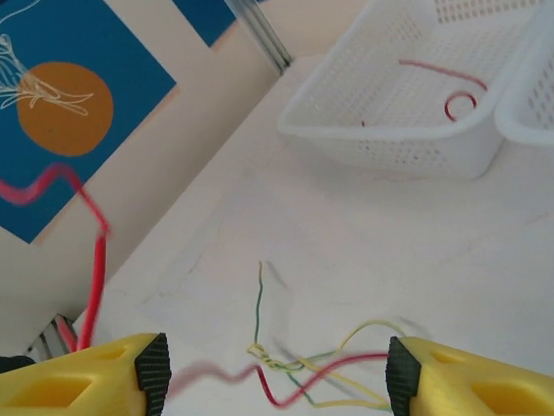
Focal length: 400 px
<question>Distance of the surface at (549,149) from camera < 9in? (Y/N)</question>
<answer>N.</answer>
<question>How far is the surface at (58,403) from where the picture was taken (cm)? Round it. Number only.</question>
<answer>7</answer>
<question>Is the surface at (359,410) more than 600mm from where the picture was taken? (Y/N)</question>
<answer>N.</answer>
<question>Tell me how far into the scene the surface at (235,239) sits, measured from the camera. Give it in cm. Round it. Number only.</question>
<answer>58</answer>
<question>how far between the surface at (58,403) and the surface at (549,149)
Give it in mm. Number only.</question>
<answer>325</answer>
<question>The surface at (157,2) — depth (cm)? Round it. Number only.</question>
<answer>76</answer>
